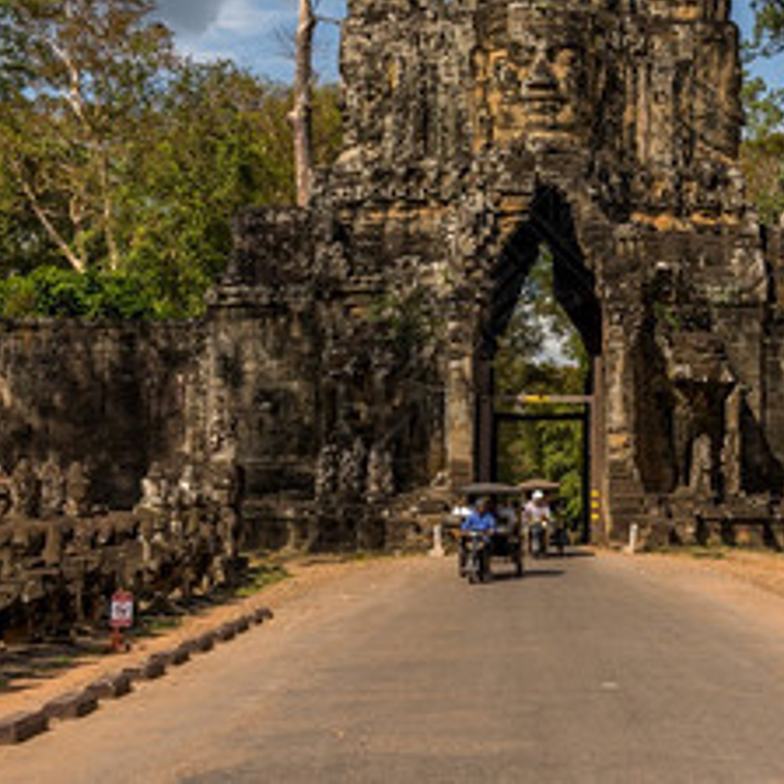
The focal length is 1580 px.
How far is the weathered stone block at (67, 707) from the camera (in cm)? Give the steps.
Edges: (46, 712), (98, 699)
Real size ≈ 36.1 cm
Size in the image = sqrt((98 - 46)^2 + (712 - 699)^2) = 54 px
Depth = focal length * real size / size in the image = 1580 * 36.1 / 54 = 1056.3 cm
